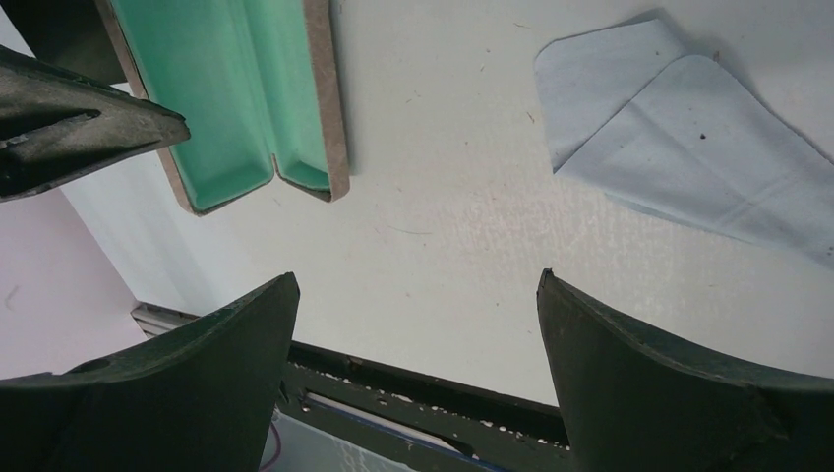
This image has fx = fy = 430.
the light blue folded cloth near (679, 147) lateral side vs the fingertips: Right
